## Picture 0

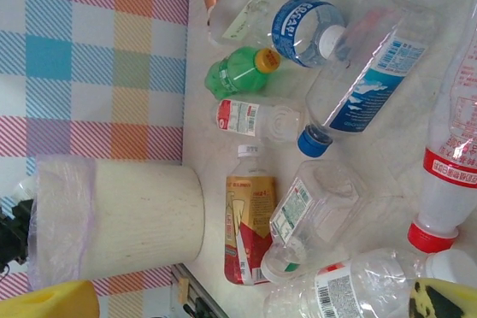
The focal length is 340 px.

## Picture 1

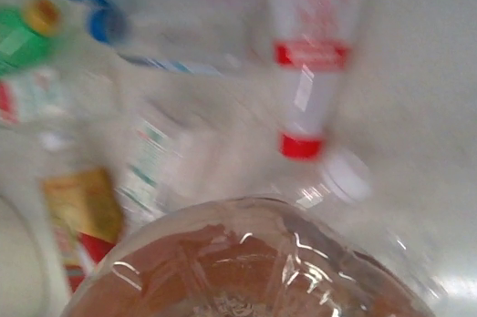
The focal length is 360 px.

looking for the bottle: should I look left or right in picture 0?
right
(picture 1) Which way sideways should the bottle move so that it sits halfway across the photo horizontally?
right
